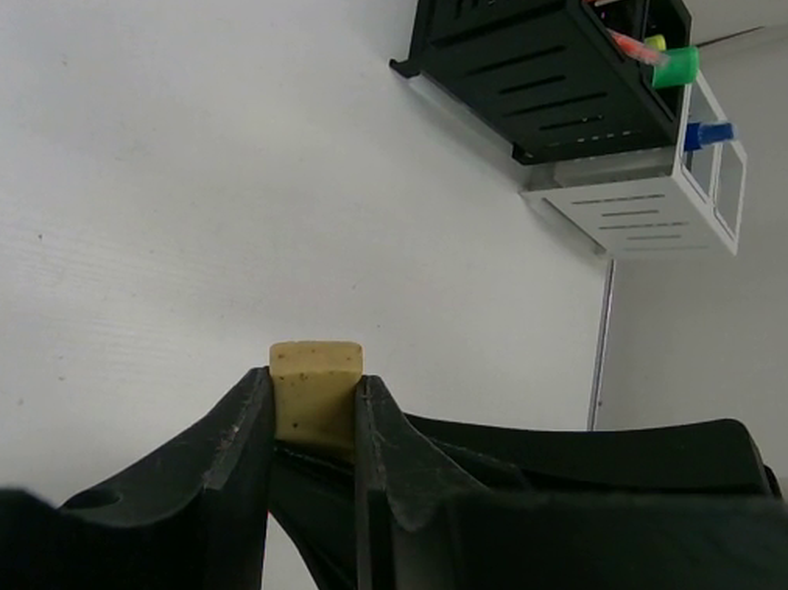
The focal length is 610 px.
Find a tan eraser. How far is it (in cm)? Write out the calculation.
Pixel: (315, 372)
Edges: (312, 447), (317, 341)
Apparent size = sqrt((317 - 312)^2 + (447 - 341)^2) = 106 px
Real size: about 2.5 cm
Depth = focal length * real size / apparent size = 610 * 2.5 / 106 = 14.4 cm
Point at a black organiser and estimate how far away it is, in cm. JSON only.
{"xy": [508, 35], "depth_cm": 36.0}
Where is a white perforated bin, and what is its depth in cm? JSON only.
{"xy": [668, 201], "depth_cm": 49.6}
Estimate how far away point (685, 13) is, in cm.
45.3
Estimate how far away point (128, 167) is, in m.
0.296
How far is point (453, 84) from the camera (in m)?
0.428
